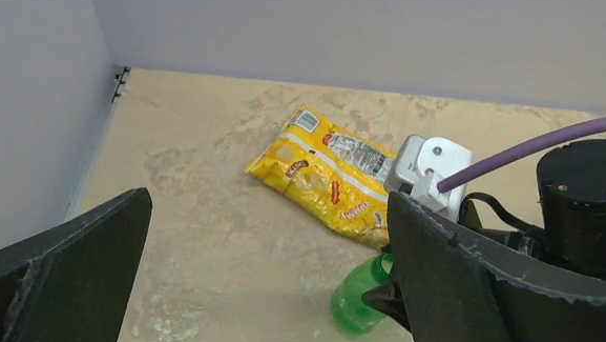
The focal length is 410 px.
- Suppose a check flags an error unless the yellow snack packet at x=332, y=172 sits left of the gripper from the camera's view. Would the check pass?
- no
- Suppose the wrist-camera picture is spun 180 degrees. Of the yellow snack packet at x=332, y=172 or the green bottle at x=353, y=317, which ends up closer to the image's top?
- the green bottle
